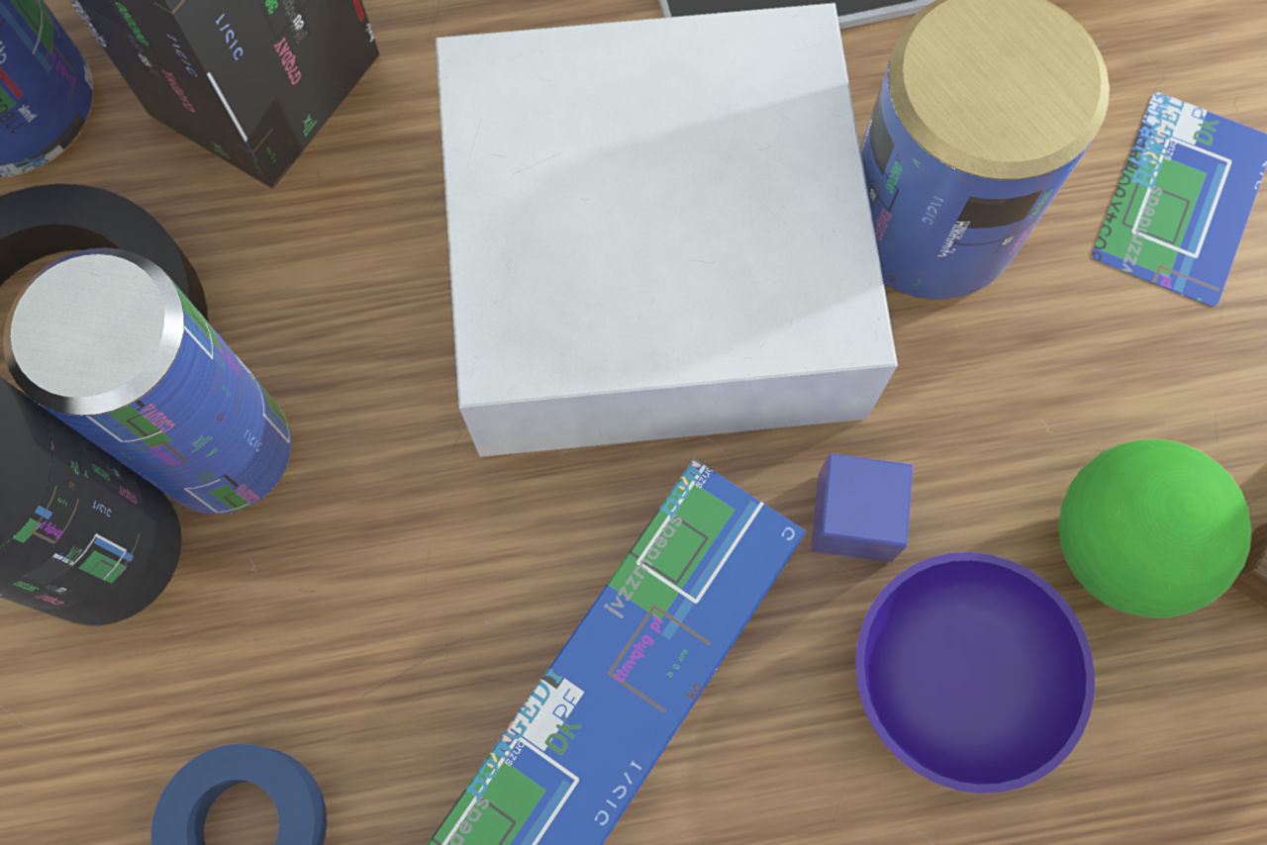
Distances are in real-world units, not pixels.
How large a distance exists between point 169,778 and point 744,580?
22.1 cm

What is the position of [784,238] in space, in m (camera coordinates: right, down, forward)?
(0.054, -0.066, 0.461)

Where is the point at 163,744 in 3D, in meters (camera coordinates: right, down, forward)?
(-0.172, 0.118, 0.470)

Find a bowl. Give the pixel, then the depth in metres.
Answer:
(975, 673), 0.473 metres

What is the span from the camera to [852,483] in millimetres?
467

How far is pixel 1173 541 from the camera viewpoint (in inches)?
16.92

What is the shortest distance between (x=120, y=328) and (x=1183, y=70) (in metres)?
0.445

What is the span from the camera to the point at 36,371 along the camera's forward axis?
14.60 inches

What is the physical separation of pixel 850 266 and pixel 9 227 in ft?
1.077

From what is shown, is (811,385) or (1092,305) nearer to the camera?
(811,385)

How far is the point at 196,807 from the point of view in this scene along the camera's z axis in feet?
1.473

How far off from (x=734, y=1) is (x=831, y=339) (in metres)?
0.188

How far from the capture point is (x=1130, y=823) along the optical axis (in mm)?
461

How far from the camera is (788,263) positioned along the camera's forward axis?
45.8 centimetres

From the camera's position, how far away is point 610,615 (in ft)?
1.466

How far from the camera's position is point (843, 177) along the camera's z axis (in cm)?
46.8

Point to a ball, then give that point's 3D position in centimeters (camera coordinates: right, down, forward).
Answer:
(1154, 528), at (17.5, 3.6, 43.1)

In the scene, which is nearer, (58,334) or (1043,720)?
(58,334)

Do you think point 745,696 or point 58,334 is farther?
point 745,696
